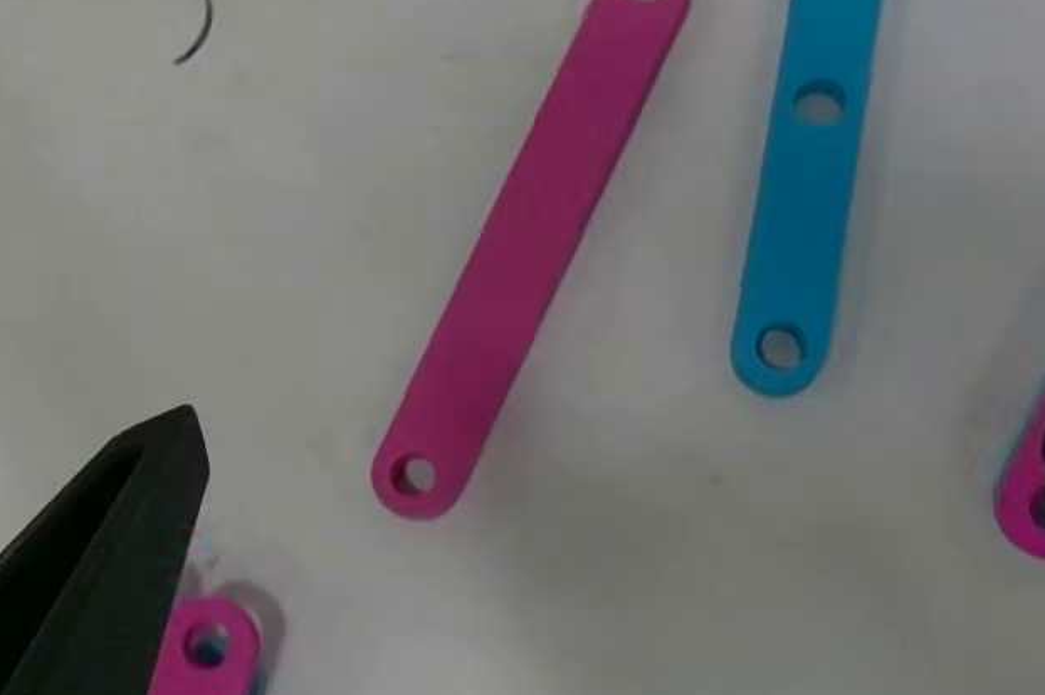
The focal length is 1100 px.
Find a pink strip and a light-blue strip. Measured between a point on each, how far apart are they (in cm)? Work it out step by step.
Pink strip: pixel (536, 227), depth ≈ 22.0 cm
Light-blue strip: pixel (817, 128), depth ≈ 21.5 cm
Difference in the image plane ≈ 5.8 cm
Depth difference = 22.0 − 21.5 = 0.5 cm
Straight-line distance = √(difference in the image plane² + depth difference²) = √(5.8² + 0.5²) = 5.8 cm
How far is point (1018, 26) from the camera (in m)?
0.220
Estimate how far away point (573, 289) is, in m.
0.224
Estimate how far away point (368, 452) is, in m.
0.225
